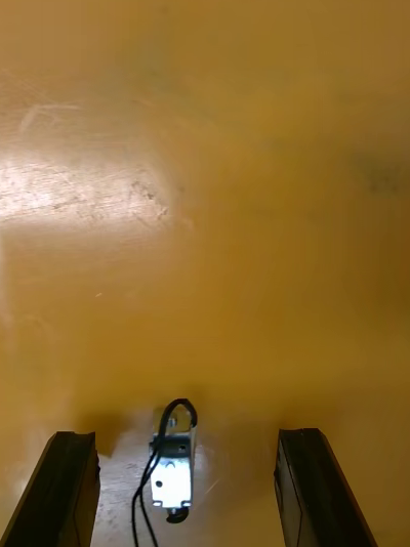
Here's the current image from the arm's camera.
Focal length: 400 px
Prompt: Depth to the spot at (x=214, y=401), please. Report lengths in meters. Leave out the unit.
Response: 0.108

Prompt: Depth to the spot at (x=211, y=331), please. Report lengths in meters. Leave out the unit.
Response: 0.104

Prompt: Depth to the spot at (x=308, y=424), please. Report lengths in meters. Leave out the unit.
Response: 0.110

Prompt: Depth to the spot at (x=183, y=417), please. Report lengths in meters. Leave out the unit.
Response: 0.102

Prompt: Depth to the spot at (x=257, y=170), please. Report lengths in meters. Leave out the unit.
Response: 0.095

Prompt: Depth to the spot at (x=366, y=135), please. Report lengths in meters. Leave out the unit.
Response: 0.094

